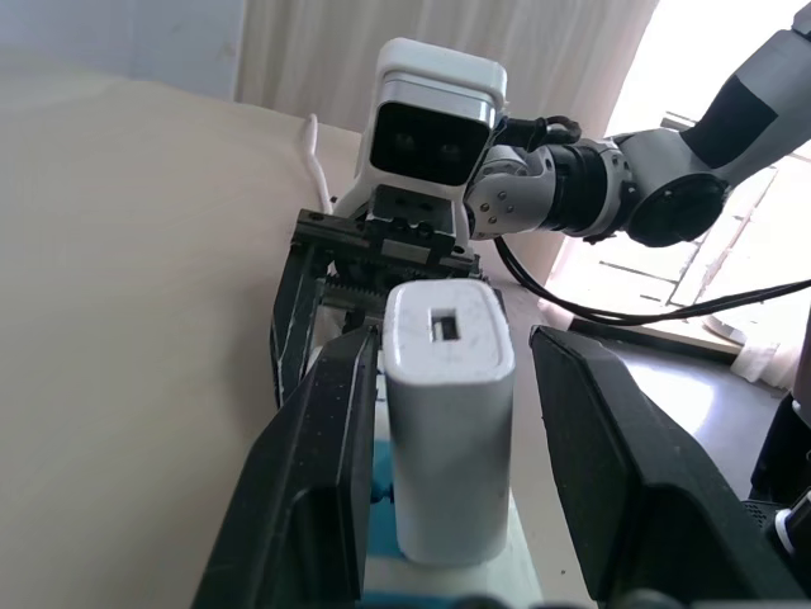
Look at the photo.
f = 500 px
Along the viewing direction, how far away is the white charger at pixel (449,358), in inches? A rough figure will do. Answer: approximately 4 in
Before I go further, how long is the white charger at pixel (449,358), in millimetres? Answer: approximately 62 mm
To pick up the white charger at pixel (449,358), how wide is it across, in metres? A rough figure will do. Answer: approximately 0.02 m
